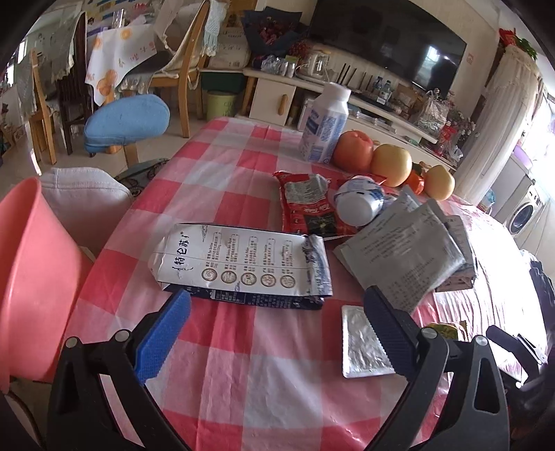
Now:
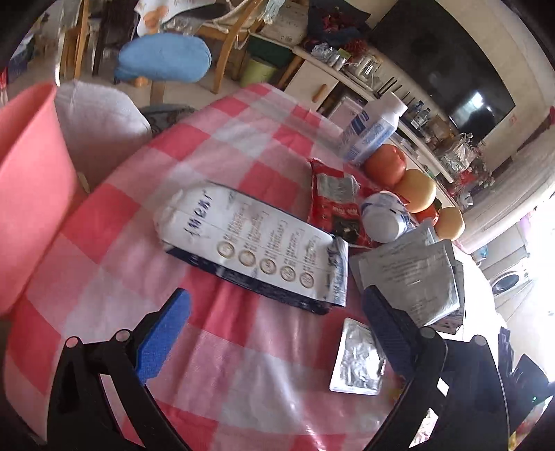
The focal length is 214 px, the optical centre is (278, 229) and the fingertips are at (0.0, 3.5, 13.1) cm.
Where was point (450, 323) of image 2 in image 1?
[463, 278]
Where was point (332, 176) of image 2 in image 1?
[298, 182]
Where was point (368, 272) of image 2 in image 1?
[353, 258]
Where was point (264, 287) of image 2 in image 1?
[254, 298]
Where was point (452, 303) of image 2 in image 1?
[454, 259]
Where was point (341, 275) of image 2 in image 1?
[321, 267]
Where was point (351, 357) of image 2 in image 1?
[359, 341]
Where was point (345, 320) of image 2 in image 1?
[343, 308]
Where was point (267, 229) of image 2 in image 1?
[241, 248]
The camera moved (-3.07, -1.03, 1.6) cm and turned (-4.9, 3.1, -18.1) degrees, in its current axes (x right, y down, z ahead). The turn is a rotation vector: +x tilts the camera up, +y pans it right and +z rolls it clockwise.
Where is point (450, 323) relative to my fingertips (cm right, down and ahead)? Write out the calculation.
Match in image 1: (463, 278)
Lens distortion: too large to triangulate
Depth ≈ 18.7 cm
Right of the camera ≈ 21.9 cm
Down from the camera ≈ 12.0 cm
From the fingertips = (right, down, depth) − fingertips = (21.9, 12.0, 18.7) − (0.0, 3.5, 13.1) = (21.9, 8.5, 5.6) cm
Is that point where the fingertips would close? no
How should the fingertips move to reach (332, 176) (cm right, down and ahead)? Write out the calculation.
Match in image 1: (298, 182)
Lens distortion: too large to triangulate
Depth ≈ 23.3 cm
Right of the camera ≈ 6.1 cm
Down from the camera ≈ -6.0 cm
From the fingertips = (right, down, depth) − fingertips = (6.1, -6.0, 23.3) − (0.0, 3.5, 13.1) = (6.1, -9.5, 10.2) cm
Is that point where the fingertips would close? no
